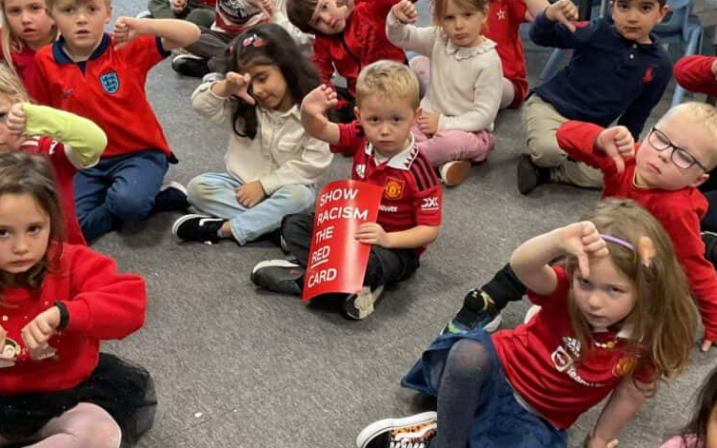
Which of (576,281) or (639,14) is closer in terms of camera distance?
(576,281)

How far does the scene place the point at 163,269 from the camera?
2737 millimetres

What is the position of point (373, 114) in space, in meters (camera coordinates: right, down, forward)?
(0.04, -0.28, 2.50)

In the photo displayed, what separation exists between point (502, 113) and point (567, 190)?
0.63 meters

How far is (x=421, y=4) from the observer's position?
4814 millimetres

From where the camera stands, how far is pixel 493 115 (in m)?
3.29

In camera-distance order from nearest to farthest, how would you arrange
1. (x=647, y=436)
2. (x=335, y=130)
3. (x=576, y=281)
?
1. (x=576, y=281)
2. (x=647, y=436)
3. (x=335, y=130)

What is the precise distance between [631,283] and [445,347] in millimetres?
445

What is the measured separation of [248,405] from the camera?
87.4 inches

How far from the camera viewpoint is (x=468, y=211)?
10.1ft

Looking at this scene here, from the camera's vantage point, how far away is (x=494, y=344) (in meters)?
2.00

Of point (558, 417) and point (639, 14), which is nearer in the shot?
point (558, 417)

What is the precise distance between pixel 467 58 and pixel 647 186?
3.48 ft

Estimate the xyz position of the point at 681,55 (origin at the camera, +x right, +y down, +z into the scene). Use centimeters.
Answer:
(140, -73, 426)

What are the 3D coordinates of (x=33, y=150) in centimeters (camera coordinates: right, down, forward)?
(-77, -17, 229)

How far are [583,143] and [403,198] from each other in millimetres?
476

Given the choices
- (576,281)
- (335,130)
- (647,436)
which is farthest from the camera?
(335,130)

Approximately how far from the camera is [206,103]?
2776 mm

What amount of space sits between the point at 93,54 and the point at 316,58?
1.02 metres

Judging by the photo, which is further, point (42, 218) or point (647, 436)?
point (647, 436)

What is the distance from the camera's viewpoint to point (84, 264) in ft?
6.28

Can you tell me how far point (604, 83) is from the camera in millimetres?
3187

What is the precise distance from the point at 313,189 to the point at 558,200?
820 mm
